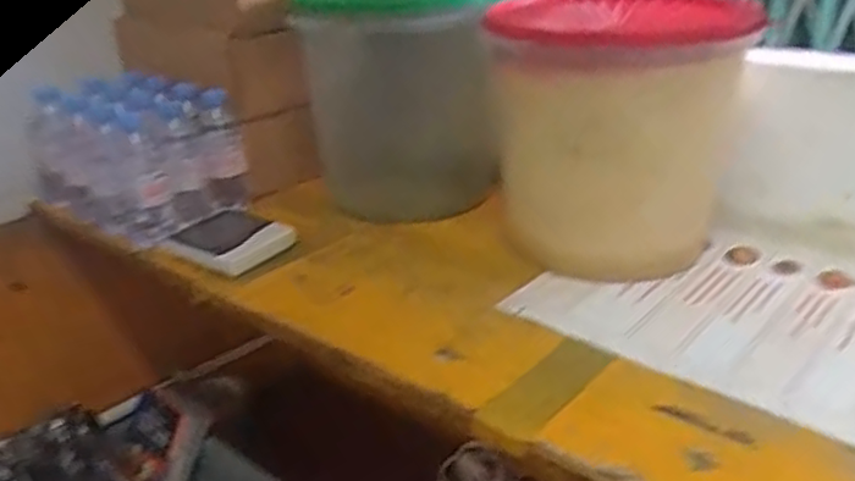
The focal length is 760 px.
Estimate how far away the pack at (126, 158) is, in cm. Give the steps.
Edge pixels: (34, 158), (245, 158)
True size ≈ 25.8 cm
Apparent size = 245 - 34 = 211 px
Depth = focal length × true size / apparent size = 760 × 25.8 / 211 = 92.9 cm
